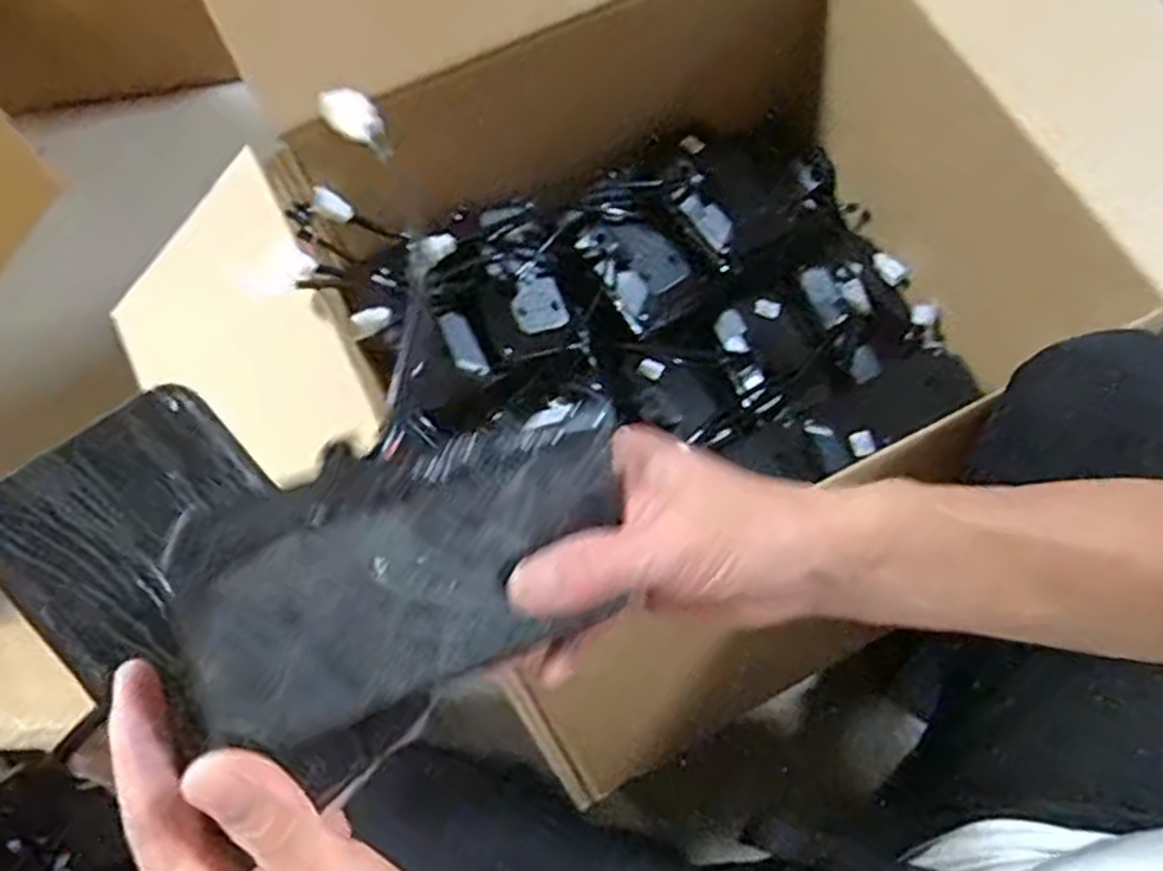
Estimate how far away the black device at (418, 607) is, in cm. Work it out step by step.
Edge pixels: (177, 651), (621, 496)
True span ≈ 16.9 cm
Span in pixels = √((621 − 177)² + (651 − 496)²) = 470 px
Focal length ≈ 840 px
Distance = focal length × true span ÷ span in pixels = 840 × 16.9 ÷ 470 = 30.2 cm
